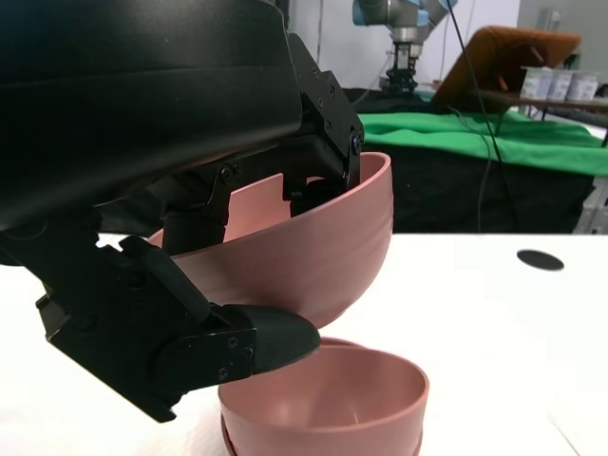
Can you tell how far the held bowl at (323, 247) is from the camera? Spell it out.
one hundred twenty-eight millimetres
How far back from the lens is the stacked bowls at (332, 400)? Spell it out.
two hundred fifty-eight millimetres
Camera-to-green-draped table at (528, 146) range? Spell it out.
eight hundred twelve millimetres
Answer this for the image: pixel (446, 192) closer to the camera than pixel (189, 431)?
no
Assess if pixel (589, 341) is at a larger distance from the camera than pixel (345, 431).
yes
Pixel (454, 141) vs pixel (485, 407), which is nearer the lens?
pixel (485, 407)
